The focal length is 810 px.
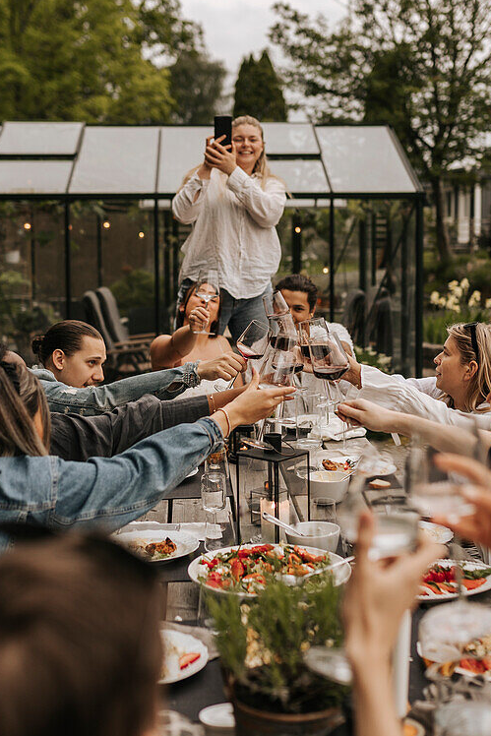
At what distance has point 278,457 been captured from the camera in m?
2.42

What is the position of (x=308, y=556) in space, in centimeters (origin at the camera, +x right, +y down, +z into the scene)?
(16, 49, 214)

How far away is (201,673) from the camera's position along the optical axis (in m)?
1.73

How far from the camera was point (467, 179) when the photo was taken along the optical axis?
55.6 ft

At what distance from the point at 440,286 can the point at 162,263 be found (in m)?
7.54

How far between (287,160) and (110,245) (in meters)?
2.53

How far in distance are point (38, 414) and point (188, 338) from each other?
245cm

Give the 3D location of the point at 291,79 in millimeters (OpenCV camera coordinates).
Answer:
(1037, -6493, 17777)

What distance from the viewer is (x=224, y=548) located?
7.67ft

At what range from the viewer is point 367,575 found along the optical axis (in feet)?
3.38

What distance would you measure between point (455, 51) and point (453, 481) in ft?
57.6

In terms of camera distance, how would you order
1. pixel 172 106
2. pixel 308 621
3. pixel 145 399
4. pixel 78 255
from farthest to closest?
pixel 172 106 > pixel 78 255 > pixel 145 399 > pixel 308 621

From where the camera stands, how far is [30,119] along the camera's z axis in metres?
16.6

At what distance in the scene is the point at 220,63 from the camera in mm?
30976

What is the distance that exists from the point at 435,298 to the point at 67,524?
7.27 m

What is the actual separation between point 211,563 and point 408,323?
21.0ft

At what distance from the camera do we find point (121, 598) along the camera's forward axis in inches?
34.0

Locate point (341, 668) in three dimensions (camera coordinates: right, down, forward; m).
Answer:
(0.14, 0.44, 1.23)

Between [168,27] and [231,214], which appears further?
[168,27]

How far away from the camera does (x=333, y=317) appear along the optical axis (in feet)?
27.3

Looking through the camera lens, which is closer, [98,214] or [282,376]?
[282,376]

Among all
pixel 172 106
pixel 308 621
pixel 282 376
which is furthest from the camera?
pixel 172 106

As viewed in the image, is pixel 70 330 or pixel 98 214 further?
pixel 98 214
